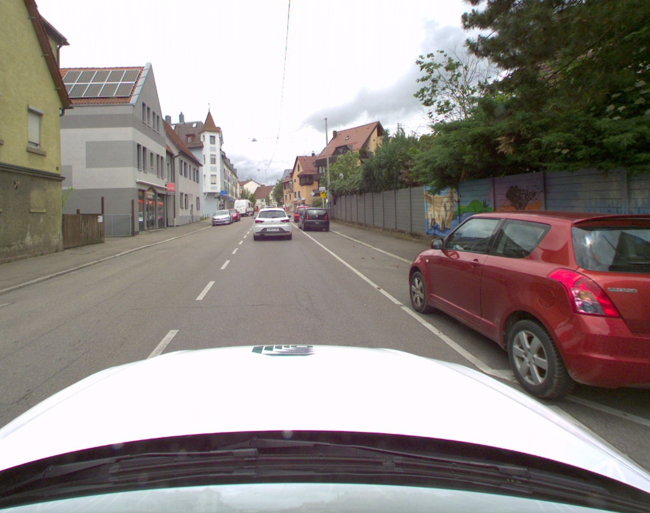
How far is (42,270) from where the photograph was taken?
9.53 metres

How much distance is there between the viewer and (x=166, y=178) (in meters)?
28.3

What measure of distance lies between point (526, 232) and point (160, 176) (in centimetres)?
2758

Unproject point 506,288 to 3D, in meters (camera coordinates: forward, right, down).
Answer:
(3.77, 1.63, 0.26)

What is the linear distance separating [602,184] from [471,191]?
169 inches

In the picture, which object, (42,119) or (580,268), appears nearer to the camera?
(580,268)

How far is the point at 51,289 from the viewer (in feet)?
24.5

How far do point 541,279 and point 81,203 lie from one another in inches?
958

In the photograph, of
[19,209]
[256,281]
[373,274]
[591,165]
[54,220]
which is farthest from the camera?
[54,220]

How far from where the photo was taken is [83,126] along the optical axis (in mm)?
20348

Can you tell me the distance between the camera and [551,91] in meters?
6.90

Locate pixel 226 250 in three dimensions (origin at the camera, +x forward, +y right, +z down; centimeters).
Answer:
(1315, -357, -24)

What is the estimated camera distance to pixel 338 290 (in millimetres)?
6948

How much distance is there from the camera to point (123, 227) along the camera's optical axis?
2134 cm

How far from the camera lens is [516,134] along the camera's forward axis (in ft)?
23.4

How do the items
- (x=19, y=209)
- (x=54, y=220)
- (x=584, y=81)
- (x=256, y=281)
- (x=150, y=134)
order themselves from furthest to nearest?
1. (x=150, y=134)
2. (x=54, y=220)
3. (x=19, y=209)
4. (x=256, y=281)
5. (x=584, y=81)

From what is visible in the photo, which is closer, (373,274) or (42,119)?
(373,274)

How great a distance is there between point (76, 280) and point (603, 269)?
964cm

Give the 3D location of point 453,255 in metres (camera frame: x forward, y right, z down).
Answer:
(4.77, 1.50, -0.03)

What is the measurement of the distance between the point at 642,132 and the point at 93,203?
2401 centimetres

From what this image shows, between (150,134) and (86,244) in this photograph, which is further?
(150,134)

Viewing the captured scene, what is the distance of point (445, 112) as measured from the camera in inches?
530

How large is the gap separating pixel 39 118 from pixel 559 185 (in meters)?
15.7
